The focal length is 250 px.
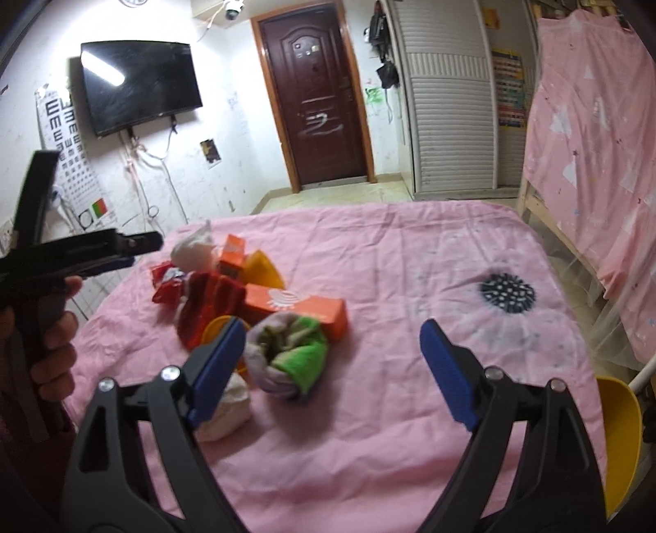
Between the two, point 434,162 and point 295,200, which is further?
point 295,200

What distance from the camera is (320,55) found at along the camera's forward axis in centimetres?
189.1

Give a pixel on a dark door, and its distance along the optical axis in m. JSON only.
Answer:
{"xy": [320, 97], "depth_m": 2.153}

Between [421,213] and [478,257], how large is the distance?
0.314 feet

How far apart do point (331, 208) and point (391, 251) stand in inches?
4.78

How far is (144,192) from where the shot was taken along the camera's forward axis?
40.23 inches

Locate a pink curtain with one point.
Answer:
(595,123)

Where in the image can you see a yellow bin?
(619, 426)

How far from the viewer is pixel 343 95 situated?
2128 millimetres

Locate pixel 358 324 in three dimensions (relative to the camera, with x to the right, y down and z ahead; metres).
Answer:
(0.020, 0.050, 0.184)

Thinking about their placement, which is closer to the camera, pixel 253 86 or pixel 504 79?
pixel 504 79

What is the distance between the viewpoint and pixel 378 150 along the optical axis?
2335 millimetres

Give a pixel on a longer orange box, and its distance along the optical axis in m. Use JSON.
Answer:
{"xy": [299, 305], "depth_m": 0.181}

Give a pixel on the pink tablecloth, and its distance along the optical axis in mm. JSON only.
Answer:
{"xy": [409, 254], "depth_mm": 238}

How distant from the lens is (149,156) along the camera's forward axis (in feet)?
3.404

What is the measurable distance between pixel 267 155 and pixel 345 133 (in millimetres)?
847

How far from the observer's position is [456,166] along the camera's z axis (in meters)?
1.762

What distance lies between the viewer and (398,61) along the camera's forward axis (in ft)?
4.386

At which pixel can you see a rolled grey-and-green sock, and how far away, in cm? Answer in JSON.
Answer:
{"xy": [291, 355], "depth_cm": 13.3}

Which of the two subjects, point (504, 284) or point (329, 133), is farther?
point (329, 133)

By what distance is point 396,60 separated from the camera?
4.376 feet

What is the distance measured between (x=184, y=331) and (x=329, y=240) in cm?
18.0

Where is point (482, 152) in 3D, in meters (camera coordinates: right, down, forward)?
(1.212, -0.854, 1.649)
